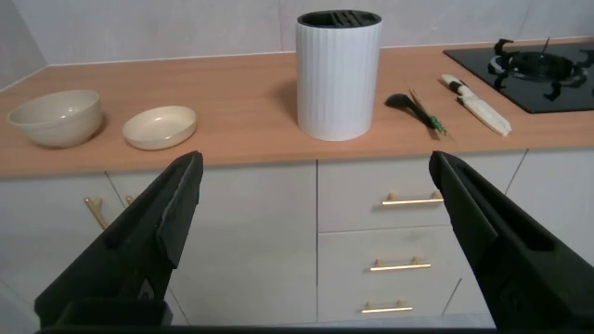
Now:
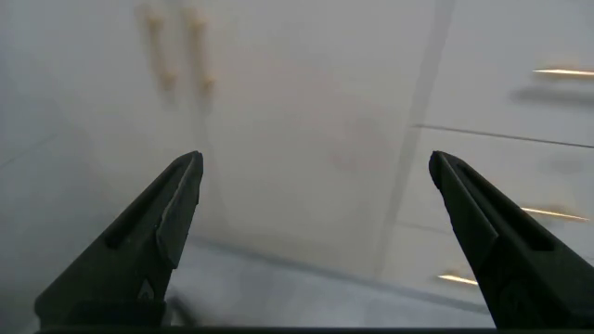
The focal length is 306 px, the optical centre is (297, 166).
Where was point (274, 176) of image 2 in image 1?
[225, 276]
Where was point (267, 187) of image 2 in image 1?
[222, 283]
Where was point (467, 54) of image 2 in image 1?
[341, 197]
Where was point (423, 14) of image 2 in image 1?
[308, 183]
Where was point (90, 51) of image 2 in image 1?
[42, 225]
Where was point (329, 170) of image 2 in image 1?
[268, 266]
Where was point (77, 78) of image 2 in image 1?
[29, 242]
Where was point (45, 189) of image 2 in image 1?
out of view
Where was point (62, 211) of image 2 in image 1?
out of view
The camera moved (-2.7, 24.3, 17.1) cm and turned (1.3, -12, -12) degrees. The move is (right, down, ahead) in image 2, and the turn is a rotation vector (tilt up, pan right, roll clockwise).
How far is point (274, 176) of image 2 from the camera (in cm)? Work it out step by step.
Same point in image 1: (225, 276)
Lens distortion: small
Without the rotation = (225, 276) rotated by (-1.3, 12, 12) degrees = (268, 270)
Parallax in y = 270 - 176 = 94 px
Pixels from centre = 270 - 166 = 104 px
Depth = (focal length * move down - pixels from centre * move ahead) / parallax = (306 * 24.3 - 104 * 17.1) / 94 = (7435.8 - 1778.4) / 94 = 5657.4 / 94 = 60.2 cm
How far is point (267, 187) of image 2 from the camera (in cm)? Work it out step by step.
Same point in image 1: (222, 283)
Lens distortion: small
Without the rotation = (222, 283) rotated by (-1.3, 12, 12) degrees = (264, 275)
Parallax in y = 275 - 187 = 88 px
Pixels from centre = 275 - 166 = 109 px
Depth = (focal length * move down - pixels from centre * move ahead) / parallax = (306 * 24.3 - 109 * 17.1) / 88 = (7435.8 - 1863.9) / 88 = 5571.9 / 88 = 63.3 cm
